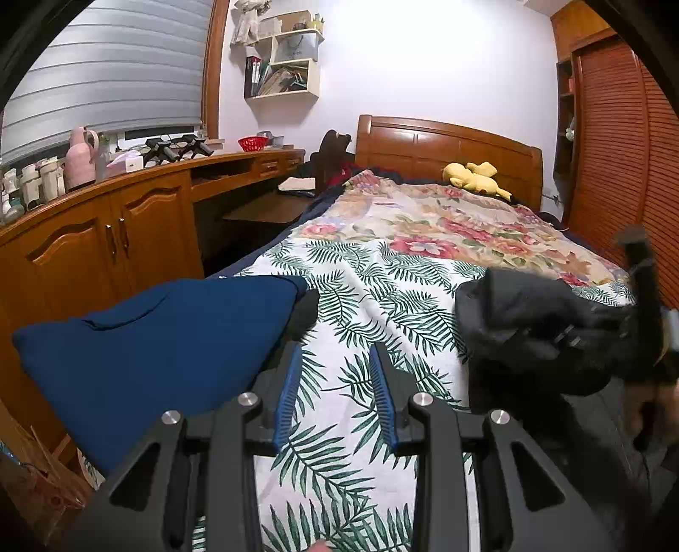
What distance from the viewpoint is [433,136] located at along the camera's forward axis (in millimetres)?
1579

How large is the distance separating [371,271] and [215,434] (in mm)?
488

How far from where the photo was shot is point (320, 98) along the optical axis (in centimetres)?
168.7

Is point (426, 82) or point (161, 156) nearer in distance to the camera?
point (161, 156)

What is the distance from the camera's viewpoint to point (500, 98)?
1.330m

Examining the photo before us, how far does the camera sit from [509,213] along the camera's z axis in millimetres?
1264

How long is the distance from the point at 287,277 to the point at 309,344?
94 mm

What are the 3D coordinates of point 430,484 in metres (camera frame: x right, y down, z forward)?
(0.022, 0.047, 0.045)

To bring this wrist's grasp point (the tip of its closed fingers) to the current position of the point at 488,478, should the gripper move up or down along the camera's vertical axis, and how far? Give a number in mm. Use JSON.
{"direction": "down", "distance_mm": 20}

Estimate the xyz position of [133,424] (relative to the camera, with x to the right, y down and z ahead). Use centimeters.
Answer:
(-15.2, 10.6, 12.9)

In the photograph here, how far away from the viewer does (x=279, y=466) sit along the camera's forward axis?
7.20 inches

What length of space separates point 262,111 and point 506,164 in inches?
78.44

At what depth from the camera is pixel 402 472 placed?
18.4 cm

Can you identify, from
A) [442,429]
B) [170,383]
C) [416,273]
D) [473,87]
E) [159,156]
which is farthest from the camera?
[473,87]

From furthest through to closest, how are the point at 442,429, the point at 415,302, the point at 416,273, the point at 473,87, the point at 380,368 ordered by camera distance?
the point at 473,87
the point at 416,273
the point at 415,302
the point at 380,368
the point at 442,429

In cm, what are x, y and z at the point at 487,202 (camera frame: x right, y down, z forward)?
(92.3, -49.2, 135.6)

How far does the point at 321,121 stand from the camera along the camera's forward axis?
70.05 inches

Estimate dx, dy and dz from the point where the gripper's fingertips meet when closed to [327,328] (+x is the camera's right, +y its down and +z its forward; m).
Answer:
(-0.014, 0.032, 0.244)

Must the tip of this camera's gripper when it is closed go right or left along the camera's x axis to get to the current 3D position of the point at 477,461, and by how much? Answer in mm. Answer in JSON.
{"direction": "right", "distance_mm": 44}

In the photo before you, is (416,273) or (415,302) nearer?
(415,302)

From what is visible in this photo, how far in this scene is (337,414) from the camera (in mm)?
242

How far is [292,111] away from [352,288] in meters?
1.959

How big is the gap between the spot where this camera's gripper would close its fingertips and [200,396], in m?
0.130

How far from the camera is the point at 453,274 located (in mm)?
565

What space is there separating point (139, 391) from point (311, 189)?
4.695ft

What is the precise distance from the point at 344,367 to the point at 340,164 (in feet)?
4.673
